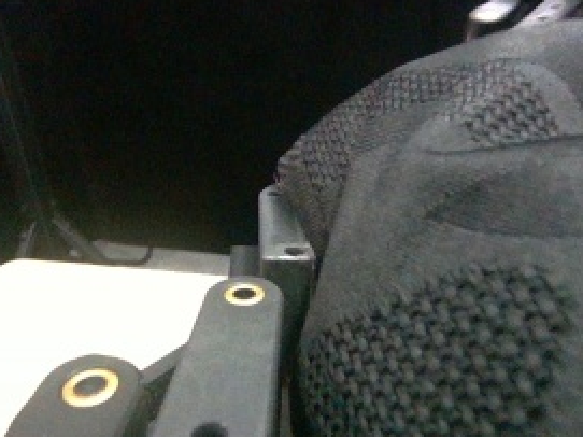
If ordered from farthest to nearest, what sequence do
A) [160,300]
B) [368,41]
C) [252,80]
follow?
[252,80] → [368,41] → [160,300]

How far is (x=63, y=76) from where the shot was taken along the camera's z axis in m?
1.104

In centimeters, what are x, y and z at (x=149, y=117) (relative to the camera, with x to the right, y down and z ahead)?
(-34.0, -24.2, 108.8)

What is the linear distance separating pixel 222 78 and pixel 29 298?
627mm

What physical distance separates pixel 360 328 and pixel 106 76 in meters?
1.155

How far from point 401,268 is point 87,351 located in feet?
1.479

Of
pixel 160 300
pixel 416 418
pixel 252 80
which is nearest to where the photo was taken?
pixel 416 418

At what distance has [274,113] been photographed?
988 millimetres

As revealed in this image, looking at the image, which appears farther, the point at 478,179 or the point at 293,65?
the point at 293,65

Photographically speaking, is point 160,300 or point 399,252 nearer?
point 399,252

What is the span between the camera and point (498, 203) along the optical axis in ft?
0.210

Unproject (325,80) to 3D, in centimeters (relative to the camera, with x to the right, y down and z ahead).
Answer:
(6.7, -27.3, 92.3)

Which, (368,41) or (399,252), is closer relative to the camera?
(399,252)

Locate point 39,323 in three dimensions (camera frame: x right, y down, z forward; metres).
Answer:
(-0.272, 0.114, 0.487)

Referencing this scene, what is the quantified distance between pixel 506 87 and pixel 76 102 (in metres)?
1.228

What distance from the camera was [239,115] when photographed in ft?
3.335

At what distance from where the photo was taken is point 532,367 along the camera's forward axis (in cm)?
5.3

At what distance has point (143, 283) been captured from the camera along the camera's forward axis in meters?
0.553

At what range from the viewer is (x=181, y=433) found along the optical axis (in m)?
0.055

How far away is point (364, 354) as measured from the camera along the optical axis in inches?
2.60

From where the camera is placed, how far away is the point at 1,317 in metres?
0.497

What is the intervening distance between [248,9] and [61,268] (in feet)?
2.009

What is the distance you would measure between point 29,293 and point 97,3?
2.433 feet
